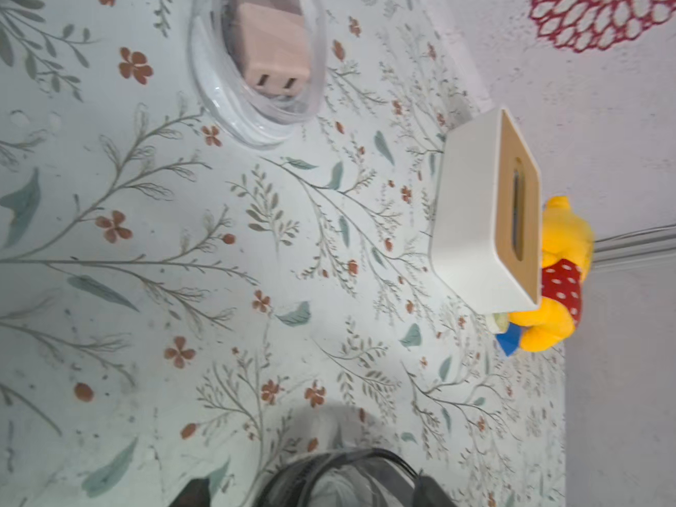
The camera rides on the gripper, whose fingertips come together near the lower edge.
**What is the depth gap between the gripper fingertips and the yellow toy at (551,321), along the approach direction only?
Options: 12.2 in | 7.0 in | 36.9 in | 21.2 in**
12.2 in

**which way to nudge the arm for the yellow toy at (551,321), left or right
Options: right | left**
right

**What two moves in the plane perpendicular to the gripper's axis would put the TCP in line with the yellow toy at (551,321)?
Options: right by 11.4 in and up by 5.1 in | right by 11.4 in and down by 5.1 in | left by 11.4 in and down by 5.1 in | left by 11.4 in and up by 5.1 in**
right by 11.4 in and down by 5.1 in

